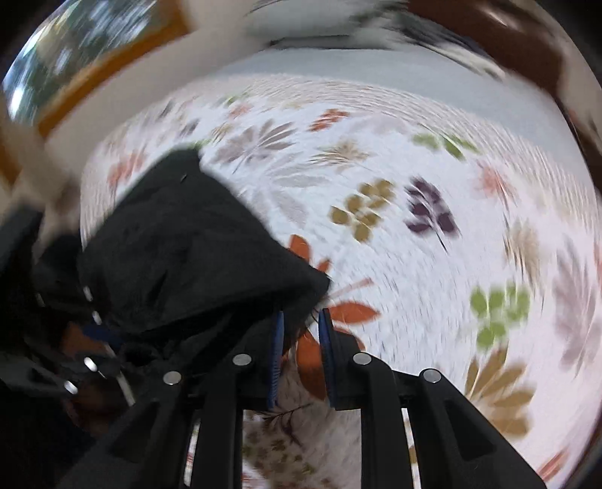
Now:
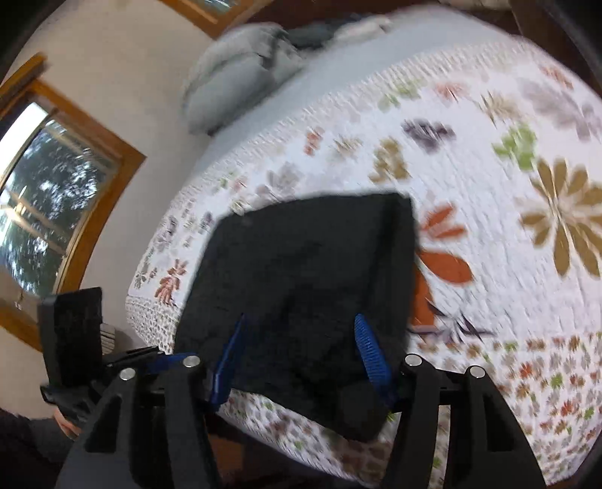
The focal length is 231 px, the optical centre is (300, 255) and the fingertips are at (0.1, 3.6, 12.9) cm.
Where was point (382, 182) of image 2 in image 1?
[337, 225]
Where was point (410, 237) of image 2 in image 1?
[304, 312]
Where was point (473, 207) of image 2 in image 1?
[394, 331]
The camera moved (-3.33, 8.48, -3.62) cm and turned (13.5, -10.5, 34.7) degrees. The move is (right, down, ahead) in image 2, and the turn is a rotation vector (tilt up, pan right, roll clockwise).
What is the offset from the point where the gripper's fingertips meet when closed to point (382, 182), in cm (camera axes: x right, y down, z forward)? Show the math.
In image 1: (337, 225)
Lens distortion: too large to triangulate
Estimated depth ~ 28.6 cm
Right of the camera ~ 11.0 cm
Down from the camera ~ -9.8 cm
From the fingertips = (right, down, depth) - fingertips = (11.0, -9.8, 28.6) - (0.1, 3.6, 12.9) = (10.9, -13.4, 15.7) cm
Between the fingers? no
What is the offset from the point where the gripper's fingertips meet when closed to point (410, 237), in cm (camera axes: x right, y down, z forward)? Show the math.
In image 1: (304, 312)
Lens distortion: small
With the camera's turn undone = (304, 312) rotated by (-13.5, 10.5, -34.7) degrees = (400, 346)
Shift in y = 346 - 237 = 109 px
Pixels from centre = 346 - 255 = 91 px
Depth = (focal length * move down - pixels from centre * move ahead) / shift = (231 * 8.48 - 91 * (-3.62)) / 109 = (1958.88 - (-329.42)) / 109 = 2288.3 / 109 = 21.0 cm
Right of the camera ~ 10.9 cm
Down from the camera ~ -1.7 cm
From the fingertips = (right, down, depth) - fingertips = (10.9, -1.7, 21.0) - (0.1, 3.6, 12.9) = (10.8, -5.3, 8.1) cm
Between the fingers? no
